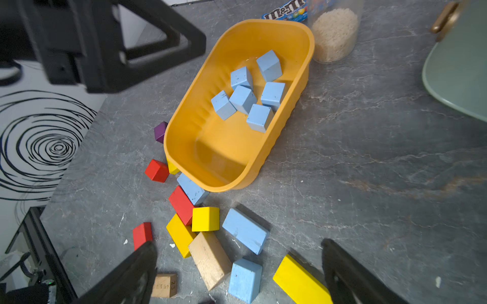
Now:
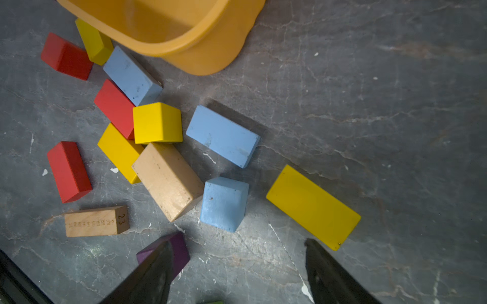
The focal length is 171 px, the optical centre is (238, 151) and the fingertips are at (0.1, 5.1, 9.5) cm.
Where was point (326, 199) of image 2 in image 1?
[315, 285]
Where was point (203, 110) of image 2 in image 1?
[233, 212]
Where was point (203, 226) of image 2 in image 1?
[229, 297]
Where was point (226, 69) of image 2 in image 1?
[249, 185]
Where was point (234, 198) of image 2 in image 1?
[251, 277]
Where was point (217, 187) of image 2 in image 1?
[240, 268]
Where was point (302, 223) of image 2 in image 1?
[298, 303]
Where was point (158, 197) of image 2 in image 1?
[202, 271]
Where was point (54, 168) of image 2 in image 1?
[135, 241]
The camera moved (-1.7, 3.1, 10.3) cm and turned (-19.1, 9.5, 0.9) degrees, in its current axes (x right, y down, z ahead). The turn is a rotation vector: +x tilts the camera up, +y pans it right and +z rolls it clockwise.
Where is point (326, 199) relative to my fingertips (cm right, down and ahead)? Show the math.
Match in image 1: (315, 285)
Lens distortion: small
Without the rotation = (315, 285) rotated by (19.1, -9.5, -0.9) degrees = (275, 205)
Disparity in x = 275 - 326 = -51 px
Pixels from centre = 275 - 238 = 37 px
Depth = (focal length * move right - pixels from centre * move ahead) / disparity = (171 * (-1.7) - 37 * 10.3) / (-51) = (-290.7 - 381.1) / (-51) = -671.8 / (-51) = 13.2 cm
Right of the camera ~ 6.9 cm
Down from the camera ~ 3.5 cm
From the fingertips = (right, down, depth) - fingertips = (6.9, 3.5, 13.2) - (0.1, 5.1, 9.5) = (6.8, -1.6, 3.7) cm
Between the fingers? no
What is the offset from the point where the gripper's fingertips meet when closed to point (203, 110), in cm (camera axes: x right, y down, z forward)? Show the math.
Match in image 1: (233, 212)
Lens distortion: small, but non-square pixels can throw off triangulation
Depth ~ 14.8 cm
Right of the camera ~ -3.0 cm
Down from the camera ~ -3.3 cm
From the fingertips = (right, down, depth) - fingertips = (-3.0, -3.3, 14.8) - (0.1, 5.1, 9.5) = (-3.1, -8.4, 5.3) cm
Between the fingers? no
